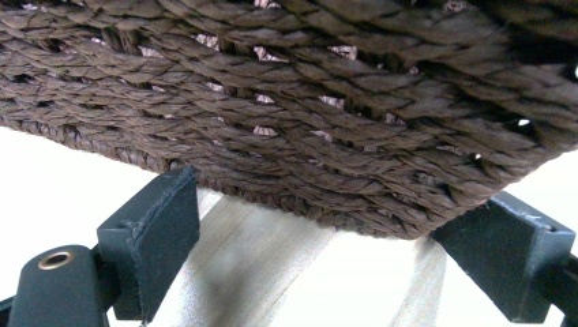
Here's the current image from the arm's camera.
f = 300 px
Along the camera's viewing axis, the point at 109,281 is 0.062 m out.
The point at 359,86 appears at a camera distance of 0.062 m.
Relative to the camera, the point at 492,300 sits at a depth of 0.077 m.
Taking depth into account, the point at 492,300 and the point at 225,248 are 0.090 m apart.
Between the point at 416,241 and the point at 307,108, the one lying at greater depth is the point at 416,241.
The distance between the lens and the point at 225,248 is 0.120 m.
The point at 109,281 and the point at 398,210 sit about 0.085 m from each other.
